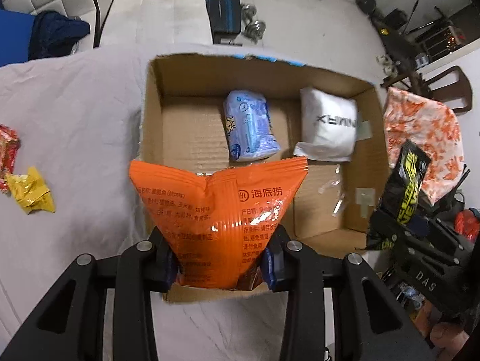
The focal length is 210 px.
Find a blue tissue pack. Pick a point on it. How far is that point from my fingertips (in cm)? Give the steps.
Where the fingertips would meet: pixel (217, 206), depth ≈ 13.1 cm
Blue tissue pack: pixel (250, 129), depth ≈ 26.8 cm
Forward = object depth − fingertip depth = 26.8 − 13.1 = 13.7 cm
Right of the fingertips ≈ 4.3 cm
Down from the fingertips ≈ -6.5 cm
Distance = √(forward² + right² + down²) = √(13.7² + 4.3² + (-6.5)²) = 15.8 cm
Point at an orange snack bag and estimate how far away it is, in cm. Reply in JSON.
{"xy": [216, 210], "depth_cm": 8.1}
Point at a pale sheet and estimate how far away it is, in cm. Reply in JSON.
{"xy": [65, 112], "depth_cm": 26.3}
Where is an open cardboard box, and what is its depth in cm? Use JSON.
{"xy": [182, 139], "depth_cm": 29.1}
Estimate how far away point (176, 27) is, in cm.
64.7
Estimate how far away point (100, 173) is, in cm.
26.6
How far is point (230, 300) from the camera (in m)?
0.28
